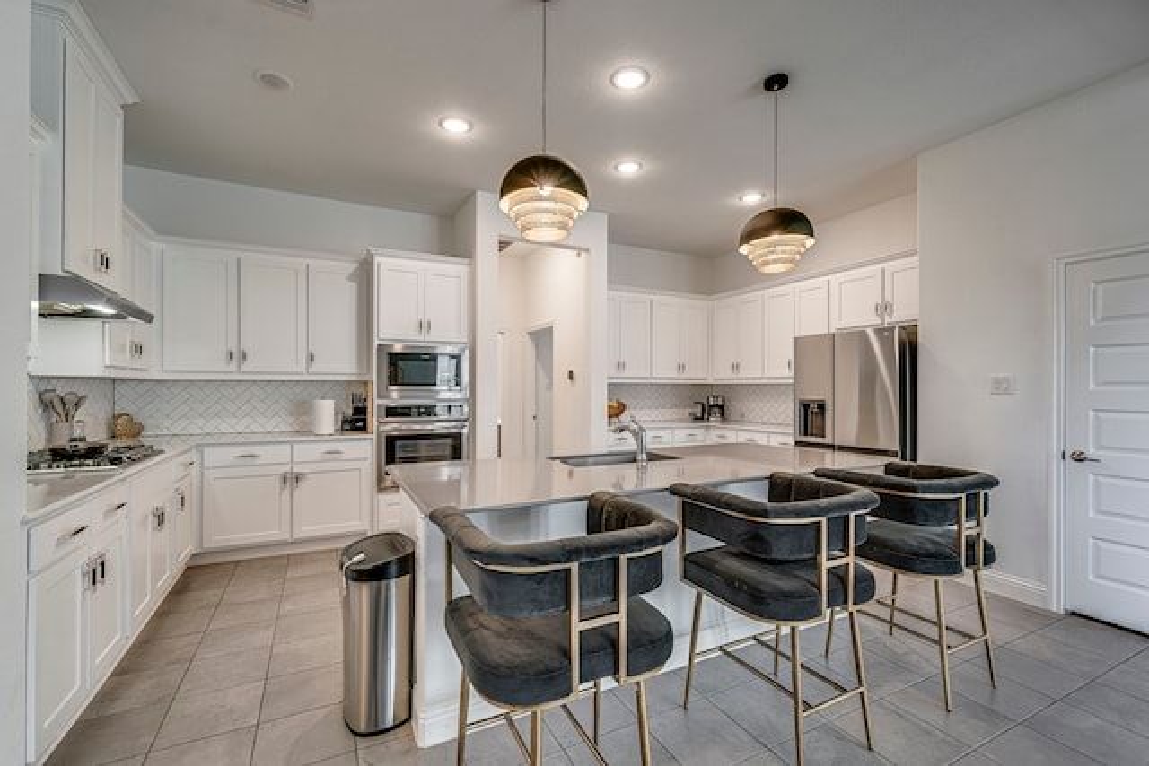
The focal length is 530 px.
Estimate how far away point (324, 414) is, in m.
4.180
